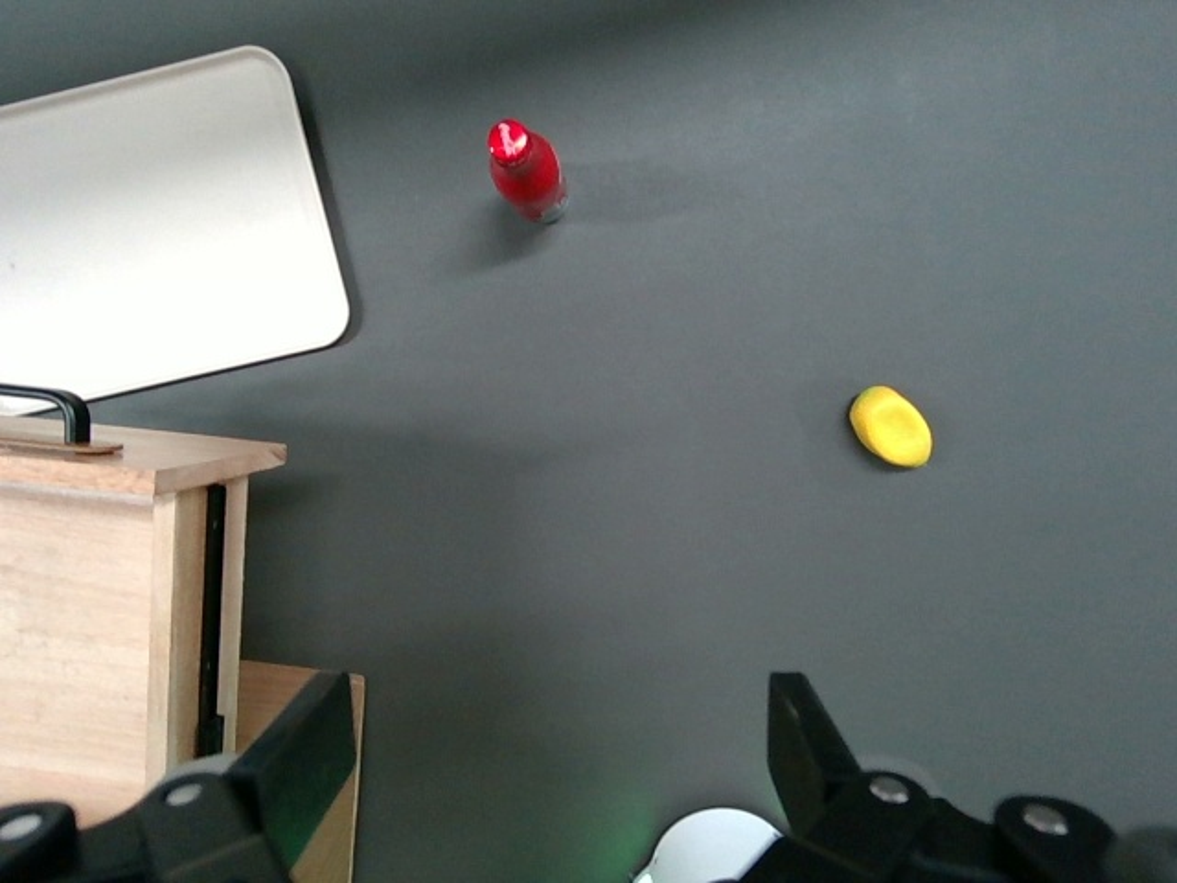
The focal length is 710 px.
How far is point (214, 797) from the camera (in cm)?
10.1
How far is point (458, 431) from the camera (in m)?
0.681
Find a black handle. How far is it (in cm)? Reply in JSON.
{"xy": [67, 403], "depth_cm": 41.6}
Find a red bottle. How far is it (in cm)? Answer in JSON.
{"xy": [525, 164], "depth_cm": 48.7}
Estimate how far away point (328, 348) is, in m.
0.672
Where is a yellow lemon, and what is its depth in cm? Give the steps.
Pixel: (892, 431)
Opposite edges: (858, 395), (926, 463)
Apparent size = sqrt((926 - 858)^2 + (463 - 395)^2) = 96 px
True size ≈ 8.6 cm
Distance = focal length * true size / apparent size = 710 * 8.6 / 96 = 63.6 cm
